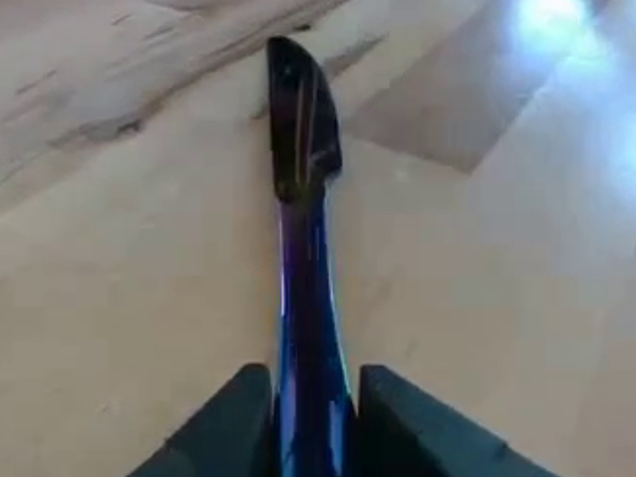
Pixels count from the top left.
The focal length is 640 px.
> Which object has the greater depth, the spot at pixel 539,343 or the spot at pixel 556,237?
spot at pixel 556,237
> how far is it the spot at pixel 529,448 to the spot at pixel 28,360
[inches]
2.9
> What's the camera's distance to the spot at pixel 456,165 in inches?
5.5
